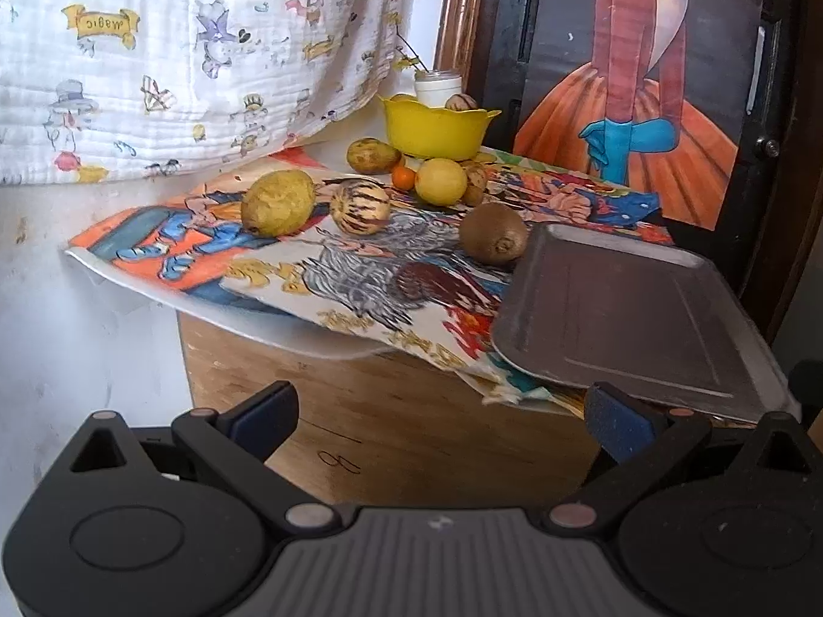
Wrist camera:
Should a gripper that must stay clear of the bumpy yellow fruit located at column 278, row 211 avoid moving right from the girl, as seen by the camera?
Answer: No.
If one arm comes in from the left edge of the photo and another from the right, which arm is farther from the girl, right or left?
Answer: Left.
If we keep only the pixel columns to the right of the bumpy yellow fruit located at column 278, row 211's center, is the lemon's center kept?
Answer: Yes.
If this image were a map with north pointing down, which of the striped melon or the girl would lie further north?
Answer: The striped melon.
